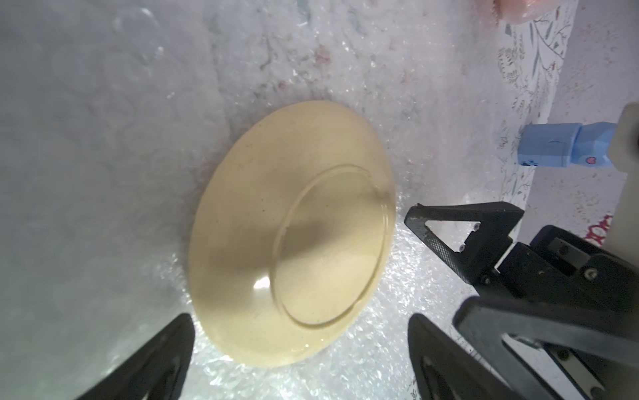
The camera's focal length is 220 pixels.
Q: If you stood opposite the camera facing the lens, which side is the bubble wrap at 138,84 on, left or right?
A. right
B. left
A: A
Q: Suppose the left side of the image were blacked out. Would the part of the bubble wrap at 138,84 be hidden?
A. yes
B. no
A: A
